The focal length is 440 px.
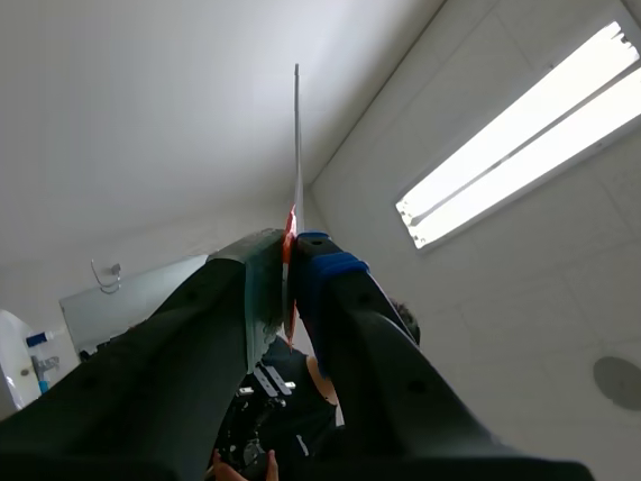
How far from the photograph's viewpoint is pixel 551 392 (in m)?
1.592

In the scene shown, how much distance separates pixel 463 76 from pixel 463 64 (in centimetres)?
4.1

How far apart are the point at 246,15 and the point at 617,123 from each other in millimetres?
1049

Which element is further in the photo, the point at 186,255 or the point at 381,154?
the point at 186,255

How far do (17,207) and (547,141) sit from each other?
1878mm

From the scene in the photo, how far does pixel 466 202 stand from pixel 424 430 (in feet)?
5.585

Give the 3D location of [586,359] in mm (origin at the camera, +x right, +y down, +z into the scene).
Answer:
(889, 396, 1432)

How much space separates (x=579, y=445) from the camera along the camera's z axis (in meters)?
1.557

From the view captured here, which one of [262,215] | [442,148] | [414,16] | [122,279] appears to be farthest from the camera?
[262,215]

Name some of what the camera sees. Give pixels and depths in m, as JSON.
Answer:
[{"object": "long ceiling light", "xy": [528, 136], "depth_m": 1.356}]

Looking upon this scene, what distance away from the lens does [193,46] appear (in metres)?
1.257

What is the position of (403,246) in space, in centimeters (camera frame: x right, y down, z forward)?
(39.6, 2.9, 208.2)

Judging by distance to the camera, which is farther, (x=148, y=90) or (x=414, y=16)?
(x=414, y=16)

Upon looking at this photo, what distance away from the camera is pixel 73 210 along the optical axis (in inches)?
72.62

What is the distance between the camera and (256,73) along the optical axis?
1474mm

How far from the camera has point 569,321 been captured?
1442 millimetres

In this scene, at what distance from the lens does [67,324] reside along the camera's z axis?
2.256 metres

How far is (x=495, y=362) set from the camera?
1791mm
